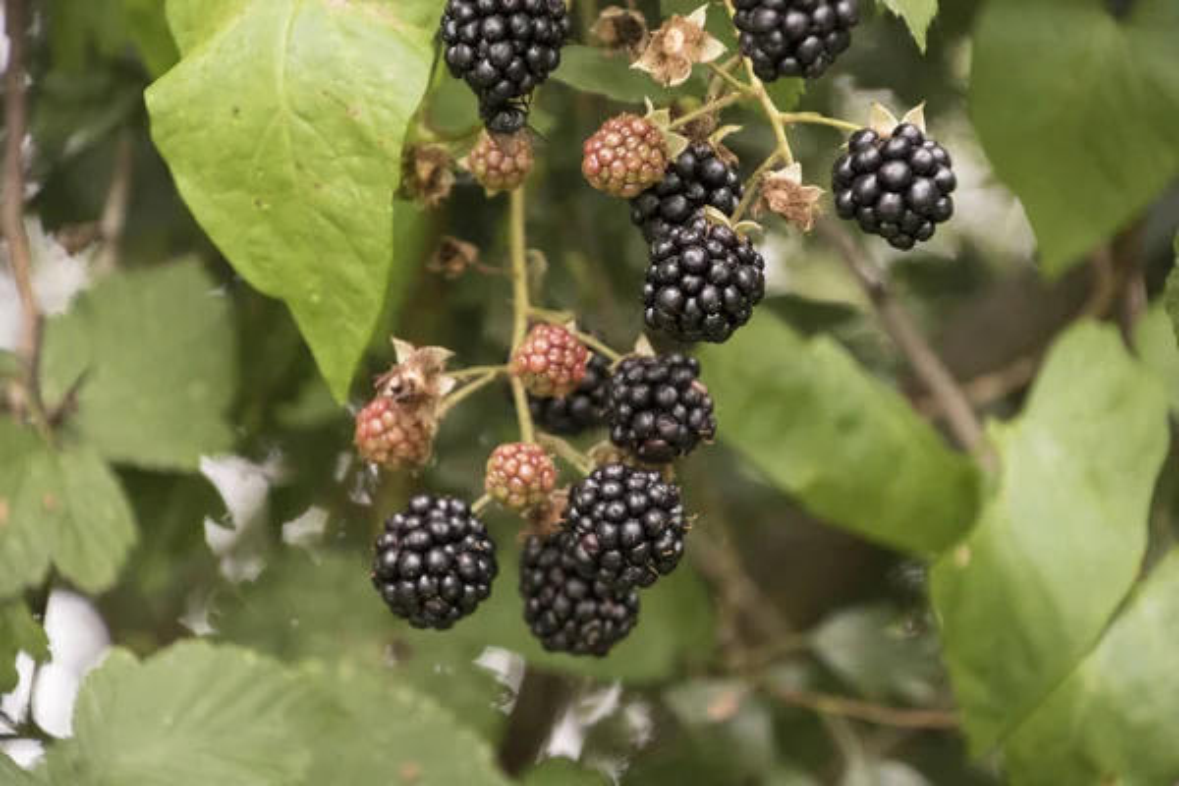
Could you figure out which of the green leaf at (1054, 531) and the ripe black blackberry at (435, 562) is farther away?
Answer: That would be the green leaf.
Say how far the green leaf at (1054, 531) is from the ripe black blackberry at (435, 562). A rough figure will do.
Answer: roughly 106 mm
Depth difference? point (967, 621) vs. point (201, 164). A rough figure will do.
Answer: Point (967, 621) sits 52 mm further back.
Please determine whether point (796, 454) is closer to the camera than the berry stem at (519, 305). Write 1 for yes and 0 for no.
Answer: 0
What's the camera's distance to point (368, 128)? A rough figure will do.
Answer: That's 264 mm.
